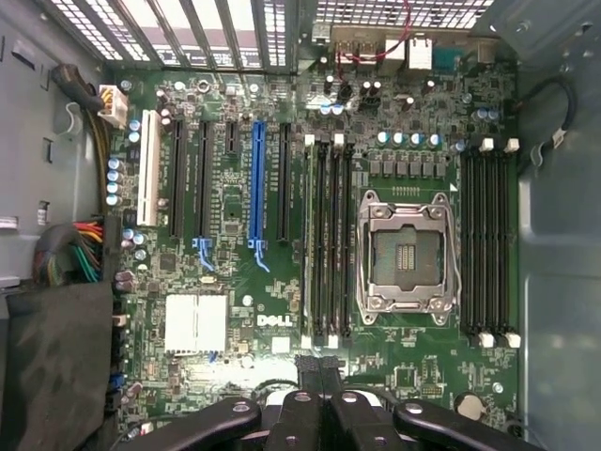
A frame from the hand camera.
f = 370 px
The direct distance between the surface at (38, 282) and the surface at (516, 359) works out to 34 centimetres.
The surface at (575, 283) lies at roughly 24 centimetres from the camera.
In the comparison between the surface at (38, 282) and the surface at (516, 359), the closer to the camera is the surface at (38, 282).
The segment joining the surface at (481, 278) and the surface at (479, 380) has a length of 8 centimetres.
